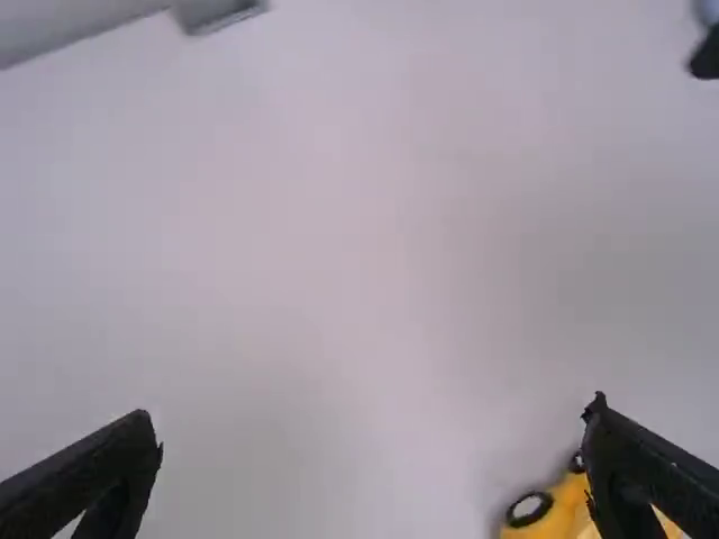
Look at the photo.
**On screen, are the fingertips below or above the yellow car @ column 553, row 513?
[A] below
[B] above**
B

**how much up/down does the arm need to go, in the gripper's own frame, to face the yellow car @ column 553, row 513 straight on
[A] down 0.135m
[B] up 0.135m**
A

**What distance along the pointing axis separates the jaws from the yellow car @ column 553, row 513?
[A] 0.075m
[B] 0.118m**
A

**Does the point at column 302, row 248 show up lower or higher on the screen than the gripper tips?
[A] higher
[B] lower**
A

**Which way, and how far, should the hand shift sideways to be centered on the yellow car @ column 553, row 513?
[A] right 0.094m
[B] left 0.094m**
A

